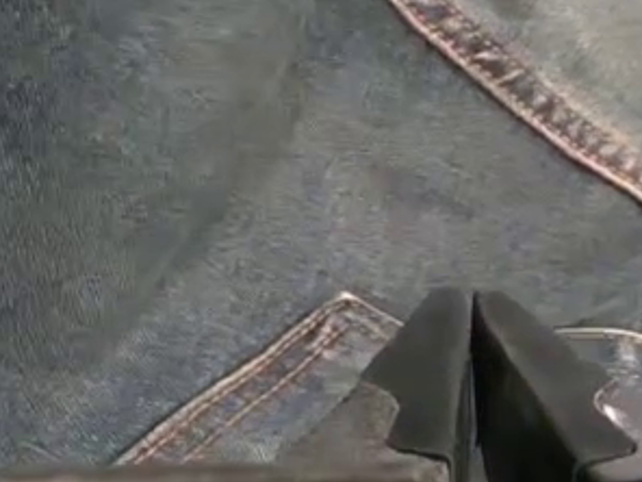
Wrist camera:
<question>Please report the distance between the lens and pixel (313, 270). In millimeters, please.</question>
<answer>186 mm, roughly.</answer>
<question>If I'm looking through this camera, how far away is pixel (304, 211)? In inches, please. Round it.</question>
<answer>It's 8 in away.</answer>
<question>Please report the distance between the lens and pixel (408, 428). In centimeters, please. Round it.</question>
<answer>That's 6 cm.</answer>
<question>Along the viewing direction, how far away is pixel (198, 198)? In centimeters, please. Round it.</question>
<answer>The depth is 18 cm.</answer>
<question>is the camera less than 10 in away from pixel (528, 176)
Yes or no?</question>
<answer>Yes.</answer>
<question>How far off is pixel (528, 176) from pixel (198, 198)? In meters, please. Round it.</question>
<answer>Just about 0.09 m.</answer>
